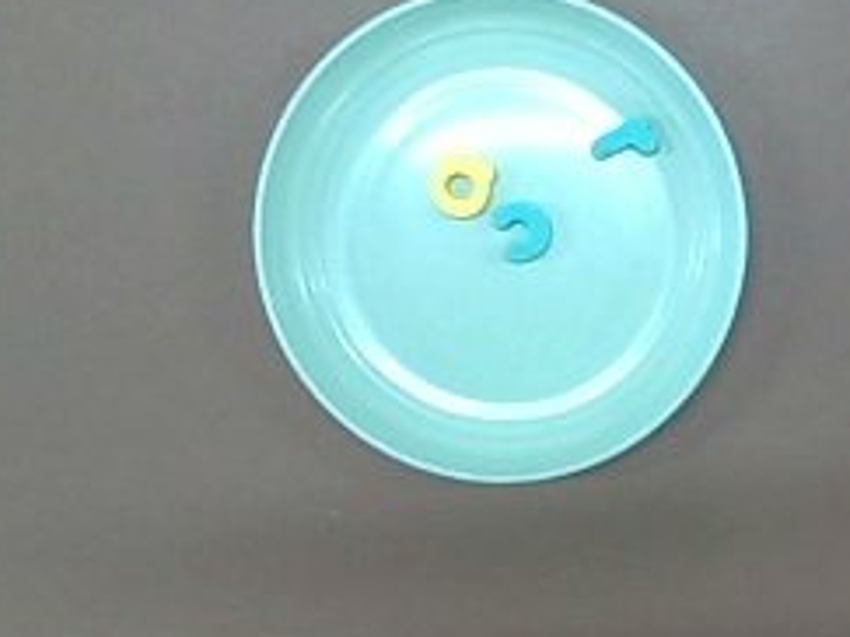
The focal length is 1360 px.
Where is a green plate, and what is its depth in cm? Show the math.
Position in the image: (379, 334)
Edge pixels: (278, 123), (722, 345)
Size in pixels = √((722 - 278)² + (345 - 123)²) = 496 px
Actual size ≈ 20.0 cm
Distance = focal length · actual size / size in pixels = 1360 · 20.0 / 496 = 54.8 cm
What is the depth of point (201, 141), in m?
0.567
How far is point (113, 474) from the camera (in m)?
0.590
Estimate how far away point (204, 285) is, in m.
0.576
